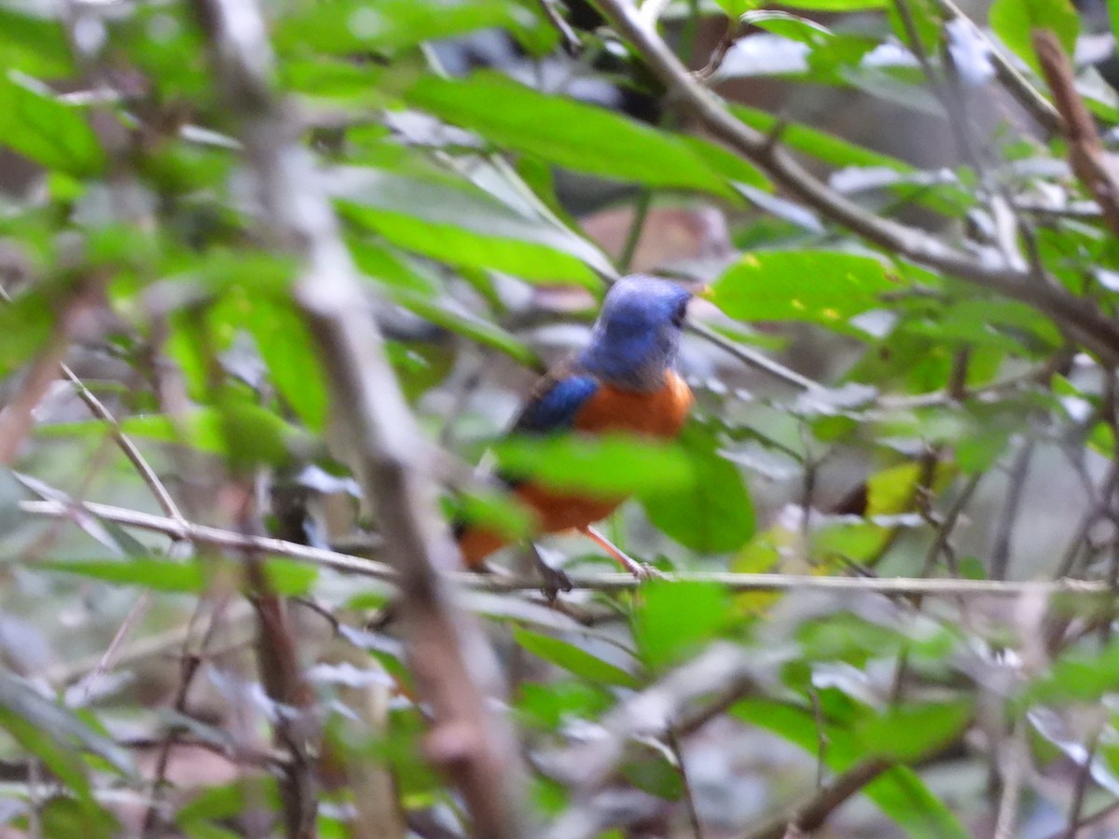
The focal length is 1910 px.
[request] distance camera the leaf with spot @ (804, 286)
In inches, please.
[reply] 36
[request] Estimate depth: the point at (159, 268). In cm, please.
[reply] 57
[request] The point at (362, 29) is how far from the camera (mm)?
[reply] 590
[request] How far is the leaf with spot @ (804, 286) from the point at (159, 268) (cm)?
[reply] 41
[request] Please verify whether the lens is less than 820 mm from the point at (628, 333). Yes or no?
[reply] No
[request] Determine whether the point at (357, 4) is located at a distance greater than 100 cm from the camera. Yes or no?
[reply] No
